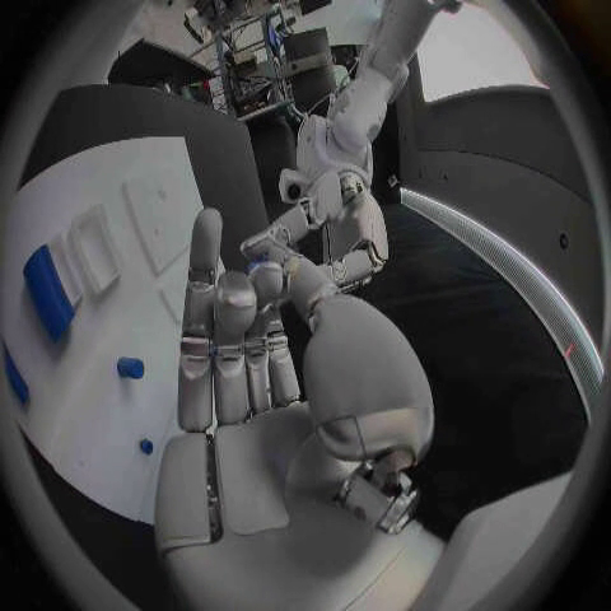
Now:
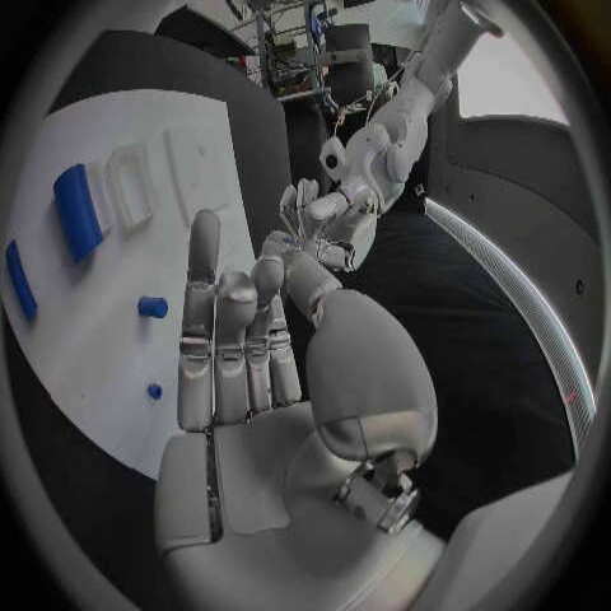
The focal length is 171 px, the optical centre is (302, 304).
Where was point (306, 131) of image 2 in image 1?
[273, 146]
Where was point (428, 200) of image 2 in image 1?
[403, 189]
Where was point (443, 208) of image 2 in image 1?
[418, 194]
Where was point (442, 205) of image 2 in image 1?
[417, 192]
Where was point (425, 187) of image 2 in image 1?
[398, 177]
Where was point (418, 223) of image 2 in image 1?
[395, 214]
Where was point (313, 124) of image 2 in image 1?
[282, 137]
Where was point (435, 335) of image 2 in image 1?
[425, 322]
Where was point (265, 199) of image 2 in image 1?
[236, 225]
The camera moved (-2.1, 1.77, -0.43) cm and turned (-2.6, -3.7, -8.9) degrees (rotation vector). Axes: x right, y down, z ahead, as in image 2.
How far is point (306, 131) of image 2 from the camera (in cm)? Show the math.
Match in image 1: (273, 146)
Lens distortion: small
Without the rotation = (273, 146) rotated by (2.6, 3.7, 8.9) degrees = (309, 130)
Shift in x = 309 - 306 = 3 px, too small to triangulate
Estimated depth ≈ 103.3 cm
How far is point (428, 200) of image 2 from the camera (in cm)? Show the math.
Match in image 1: (403, 189)
Lens distortion: too large to triangulate
Estimated depth ≈ 218.2 cm
